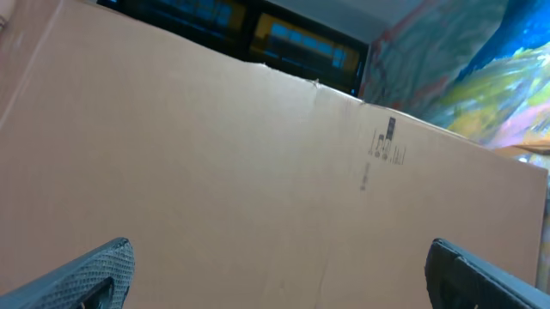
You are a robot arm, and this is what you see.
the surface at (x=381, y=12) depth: 188.2 cm.
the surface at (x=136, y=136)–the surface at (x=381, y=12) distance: 187.2 cm.
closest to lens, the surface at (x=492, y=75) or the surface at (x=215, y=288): The surface at (x=215, y=288).
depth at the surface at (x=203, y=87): 68.0 cm.
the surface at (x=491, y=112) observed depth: 117.6 cm.
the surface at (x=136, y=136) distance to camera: 63.5 cm.
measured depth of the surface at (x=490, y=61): 125.4 cm.
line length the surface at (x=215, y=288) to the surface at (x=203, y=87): 47.5 cm.
